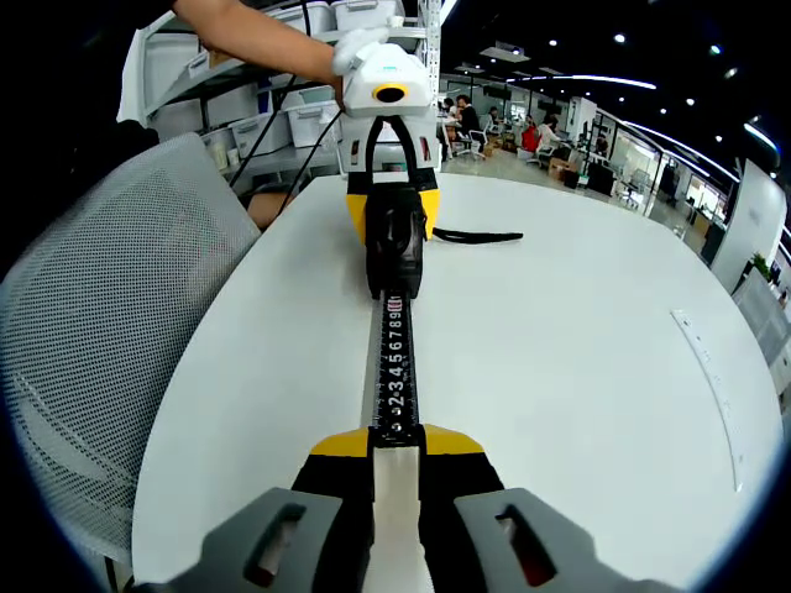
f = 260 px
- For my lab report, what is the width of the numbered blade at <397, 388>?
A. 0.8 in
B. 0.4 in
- A
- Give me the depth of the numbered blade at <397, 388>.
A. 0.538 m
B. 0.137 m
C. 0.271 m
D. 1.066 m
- B
